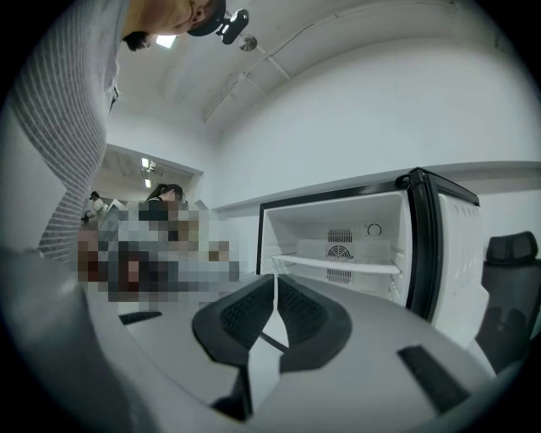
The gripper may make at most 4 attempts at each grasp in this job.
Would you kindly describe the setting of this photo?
It is an indoor room with plain white walls and ceiling lights.
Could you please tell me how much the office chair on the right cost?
I'm sorry, but the photo can't show what the chair cost.
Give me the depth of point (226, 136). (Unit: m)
around 2.24 meters
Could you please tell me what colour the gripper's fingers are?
Black or dark grey
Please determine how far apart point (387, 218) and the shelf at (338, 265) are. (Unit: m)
around 0.21 meters
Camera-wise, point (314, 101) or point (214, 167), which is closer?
point (314, 101)
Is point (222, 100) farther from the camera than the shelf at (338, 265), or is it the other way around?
point (222, 100)
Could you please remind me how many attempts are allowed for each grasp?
At most 4 attempts are allowed for each grasp.
